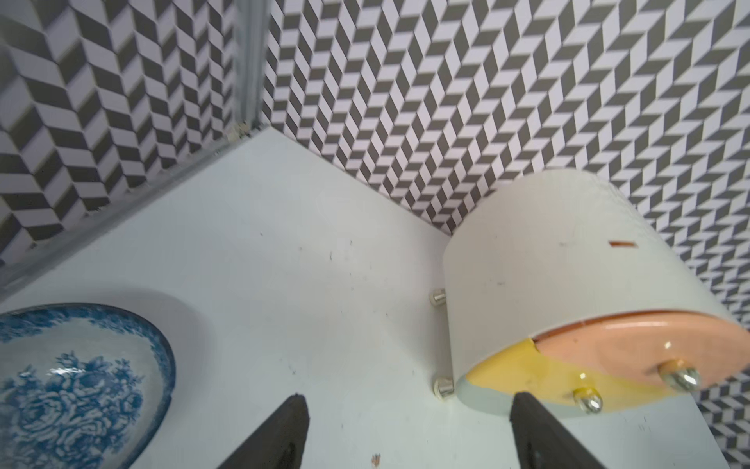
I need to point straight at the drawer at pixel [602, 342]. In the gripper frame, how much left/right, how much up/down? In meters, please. 0.145 to the right / 0.049 down
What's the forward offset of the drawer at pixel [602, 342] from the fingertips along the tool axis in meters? 0.075
